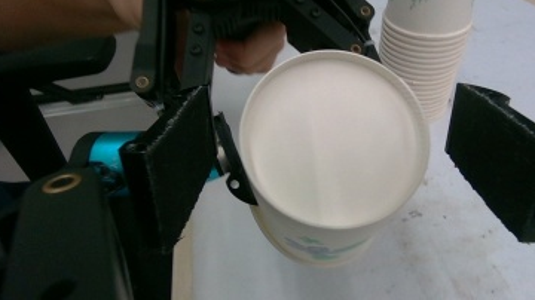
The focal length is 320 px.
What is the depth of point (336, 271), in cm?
21.1
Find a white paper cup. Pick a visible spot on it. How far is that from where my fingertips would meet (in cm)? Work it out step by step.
Where the fingertips would meet: at (331, 140), depth ~ 11.2 cm
White paper cup: at (335, 131), depth ~ 9.0 cm
Ahead = object depth - fingertip depth = 9.0 - 11.2 = -2.2 cm
Right of the fingertips ~ -0.1 cm
Down from the fingertips ~ -0.4 cm
Straight-line distance = sqrt(ahead**2 + right**2 + down**2) = sqrt((-2.2)**2 + (-0.1)**2 + (-0.4)**2) = 2.2 cm
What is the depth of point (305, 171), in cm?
8.5
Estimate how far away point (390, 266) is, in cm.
21.1
